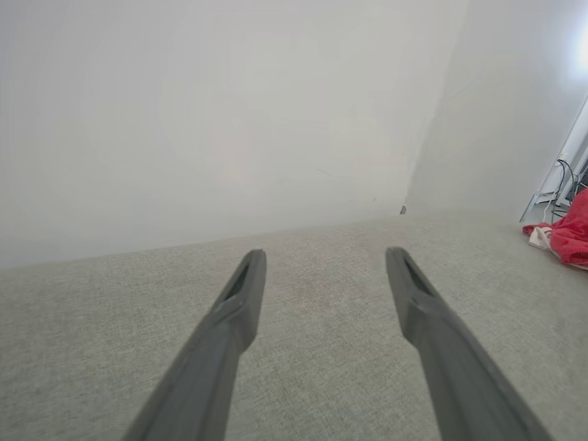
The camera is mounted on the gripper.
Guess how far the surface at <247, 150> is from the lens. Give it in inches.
18.0 in or so.

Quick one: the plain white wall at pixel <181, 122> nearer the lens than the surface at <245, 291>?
No

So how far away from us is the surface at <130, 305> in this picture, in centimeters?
Somewhere near 22.4 cm.

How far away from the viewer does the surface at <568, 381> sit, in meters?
Roughly 0.175 m.

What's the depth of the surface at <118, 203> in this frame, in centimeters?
The depth is 40.6 cm.

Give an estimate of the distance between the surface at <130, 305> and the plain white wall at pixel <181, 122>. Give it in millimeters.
Roughly 255 mm.

